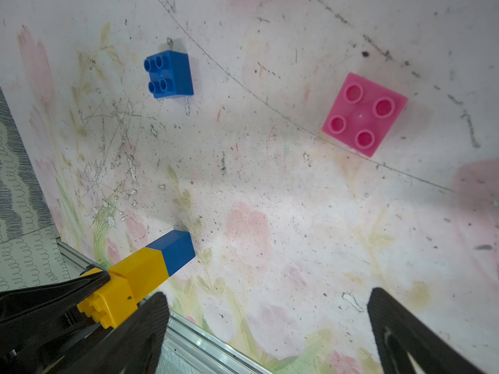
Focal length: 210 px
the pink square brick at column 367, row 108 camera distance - 110 millimetres
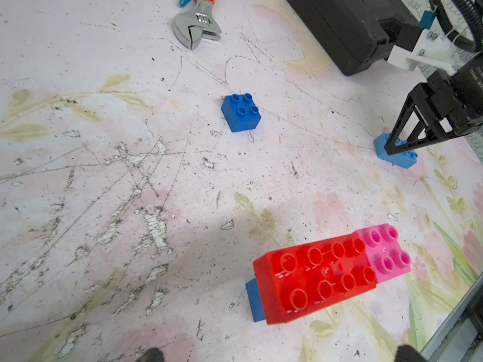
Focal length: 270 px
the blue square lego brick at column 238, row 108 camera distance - 285 millimetres
